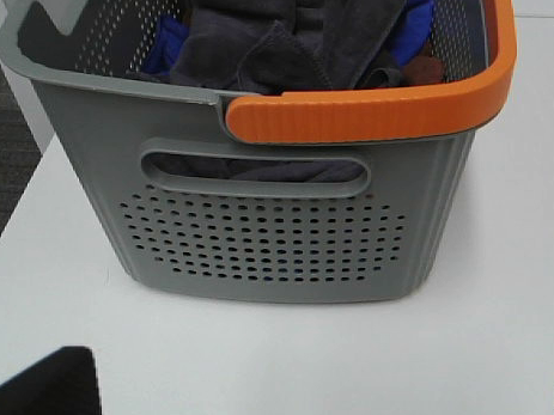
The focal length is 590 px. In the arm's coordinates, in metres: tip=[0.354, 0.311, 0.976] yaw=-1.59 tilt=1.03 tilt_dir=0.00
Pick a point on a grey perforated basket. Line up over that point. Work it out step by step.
Grey perforated basket: at (273, 227)
Where the gripper would land: below the image
Error right in the image ≈ -0.033 m
Error up in the image ≈ 0.166 m
Image right, in the arm's axes = (cos(yaw), sin(yaw)) = (cos(-1.59), sin(-1.59)) = (-0.019, -1.000)
Image up, in the arm's axes = (-sin(yaw), cos(yaw)) = (1.000, -0.019)
Move = error right × image right + error up × image up = -0.033 × (-0.019, -1.000) + 0.166 × (1.000, -0.019) = (0.167, 0.030) m
Target = tip + move = (0.354, 0.311) + (0.167, 0.030) = (0.521, 0.341) m
Distance to move = √(0.167² + 0.030²) = 0.170 m
Lined up already (within 0.02 m)? 0.170 ≥ 0.02, so no
